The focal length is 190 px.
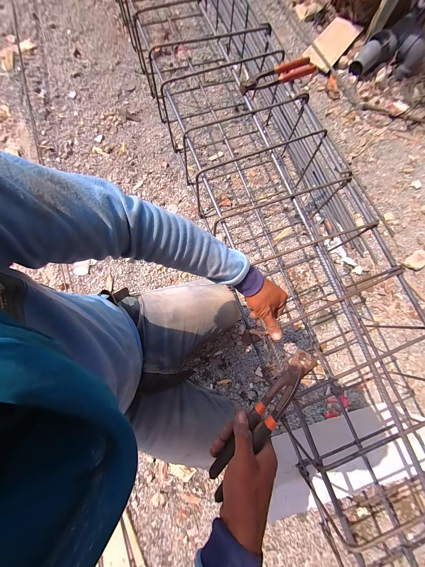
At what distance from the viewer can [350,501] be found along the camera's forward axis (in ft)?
2.186

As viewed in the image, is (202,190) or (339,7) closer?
(202,190)

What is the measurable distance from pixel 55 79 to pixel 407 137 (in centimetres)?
175.7

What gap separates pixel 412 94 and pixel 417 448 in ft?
5.350

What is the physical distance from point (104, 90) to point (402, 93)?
1.561m

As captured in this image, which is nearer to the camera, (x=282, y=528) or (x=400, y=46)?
(x=282, y=528)

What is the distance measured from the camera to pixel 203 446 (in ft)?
1.381

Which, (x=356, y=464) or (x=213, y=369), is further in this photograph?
(x=213, y=369)

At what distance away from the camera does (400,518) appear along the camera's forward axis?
63.6cm

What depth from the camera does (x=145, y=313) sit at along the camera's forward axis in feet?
1.551

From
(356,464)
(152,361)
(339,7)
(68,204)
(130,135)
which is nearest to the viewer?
(68,204)

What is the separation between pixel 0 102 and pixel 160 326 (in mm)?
1332

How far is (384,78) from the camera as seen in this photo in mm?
1022

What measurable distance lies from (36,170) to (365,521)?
1229mm

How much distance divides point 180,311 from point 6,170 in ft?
1.309

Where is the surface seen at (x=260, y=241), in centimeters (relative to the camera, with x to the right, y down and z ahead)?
(20.7, -18.2, 82.7)

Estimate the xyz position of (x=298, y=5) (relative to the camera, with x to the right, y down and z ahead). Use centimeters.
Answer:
(51.9, -167.3, 114.2)

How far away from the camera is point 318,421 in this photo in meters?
0.699

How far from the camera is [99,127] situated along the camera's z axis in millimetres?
889

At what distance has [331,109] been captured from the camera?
3.259 ft

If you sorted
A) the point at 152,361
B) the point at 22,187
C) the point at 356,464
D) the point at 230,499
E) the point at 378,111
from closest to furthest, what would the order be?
the point at 22,187 → the point at 230,499 → the point at 152,361 → the point at 356,464 → the point at 378,111

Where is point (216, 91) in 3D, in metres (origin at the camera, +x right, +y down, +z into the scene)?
(0.019, -0.965, 0.954)

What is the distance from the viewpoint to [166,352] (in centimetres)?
47.5
